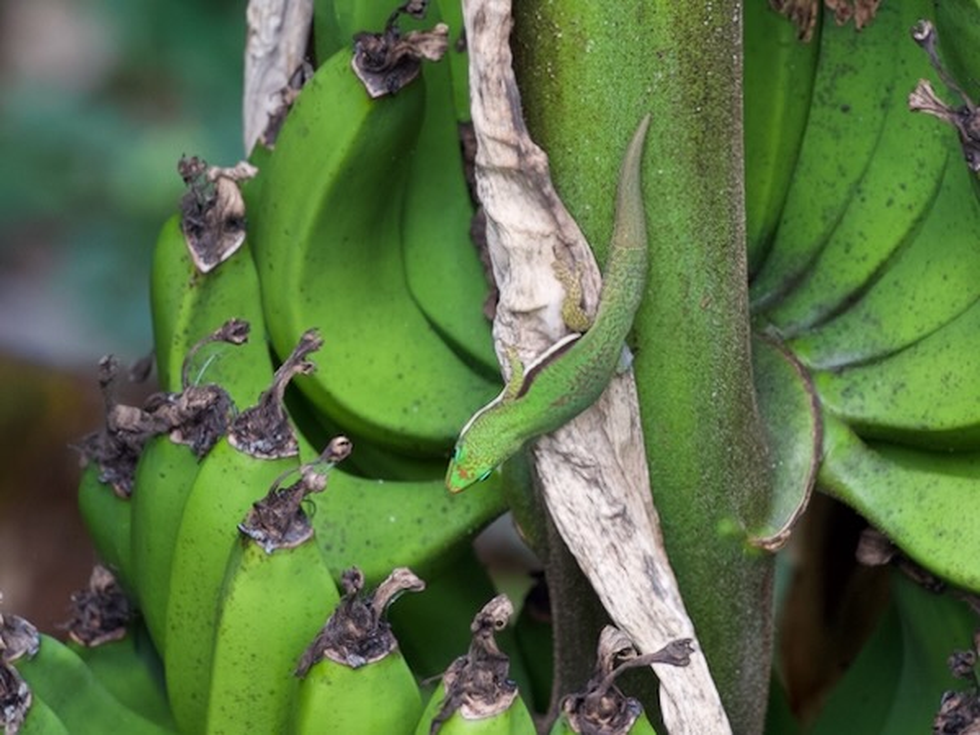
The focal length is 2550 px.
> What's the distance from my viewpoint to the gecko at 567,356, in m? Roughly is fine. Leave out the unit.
0.72
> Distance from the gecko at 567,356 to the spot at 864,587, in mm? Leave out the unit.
268
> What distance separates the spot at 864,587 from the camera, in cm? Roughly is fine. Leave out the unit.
94
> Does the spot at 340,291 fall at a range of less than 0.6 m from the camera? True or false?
False
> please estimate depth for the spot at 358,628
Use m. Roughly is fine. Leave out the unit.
0.72
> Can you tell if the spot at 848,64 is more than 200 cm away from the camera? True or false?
False
